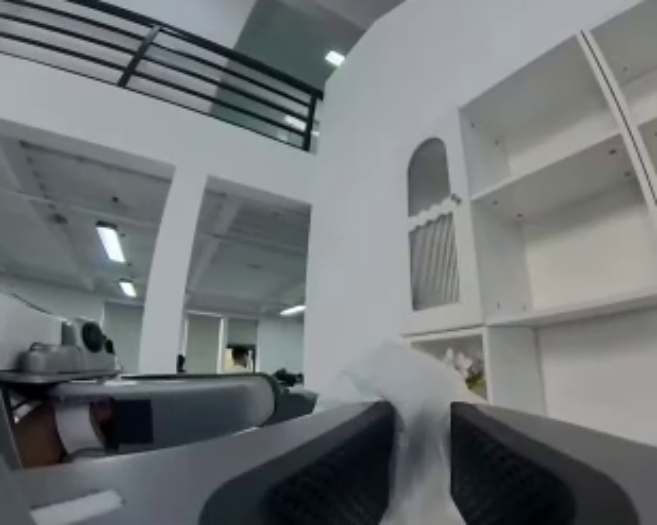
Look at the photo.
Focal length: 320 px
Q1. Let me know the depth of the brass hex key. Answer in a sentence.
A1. I can't see the brass hex key here.

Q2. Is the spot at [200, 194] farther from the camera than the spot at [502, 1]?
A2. yes

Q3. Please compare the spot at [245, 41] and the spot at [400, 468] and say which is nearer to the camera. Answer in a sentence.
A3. Comparing the spot at [245, 41] and the spot at [400, 468], the smaller distance from the camera belongs to the spot at [400, 468].

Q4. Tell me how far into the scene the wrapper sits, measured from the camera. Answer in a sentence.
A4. Looking through the camera, the wrapper is about 0.10 m away.

